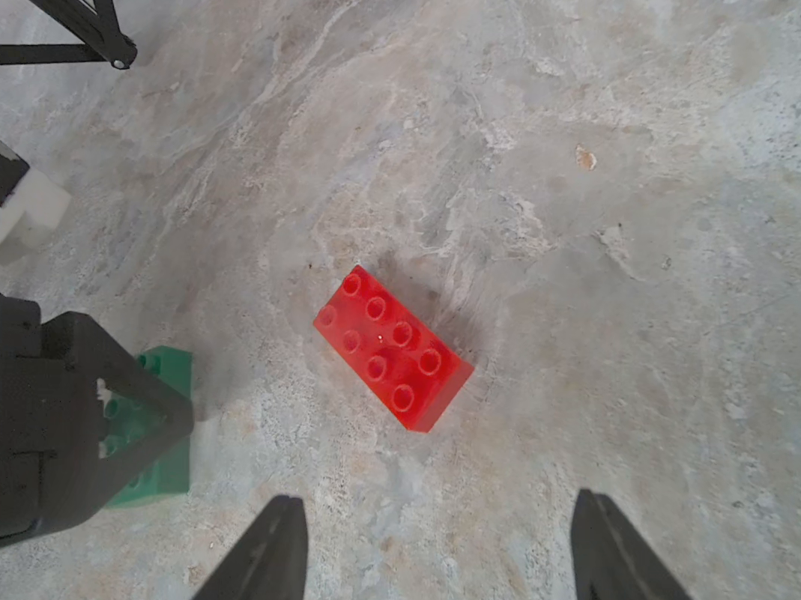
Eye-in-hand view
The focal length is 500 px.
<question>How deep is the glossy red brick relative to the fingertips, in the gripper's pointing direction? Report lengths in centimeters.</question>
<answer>9.2 cm.</answer>
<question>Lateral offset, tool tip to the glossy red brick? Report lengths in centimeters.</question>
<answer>Left by 1.3 cm.</answer>
